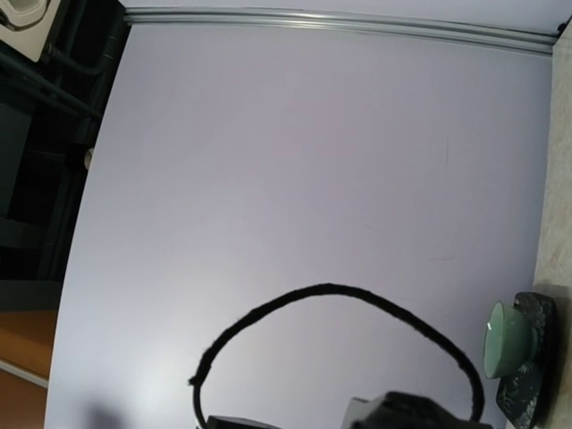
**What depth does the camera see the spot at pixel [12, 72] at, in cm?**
Roughly 200.4 cm.

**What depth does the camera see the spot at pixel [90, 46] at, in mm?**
Approximately 2616 mm.

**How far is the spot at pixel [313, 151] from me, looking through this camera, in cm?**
Approximately 87.1 cm.

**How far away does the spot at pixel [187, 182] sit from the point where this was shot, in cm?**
Close to 91.5 cm.

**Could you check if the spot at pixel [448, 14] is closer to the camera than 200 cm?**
Yes

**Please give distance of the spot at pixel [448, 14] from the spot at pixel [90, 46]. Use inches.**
approx 96.4 in

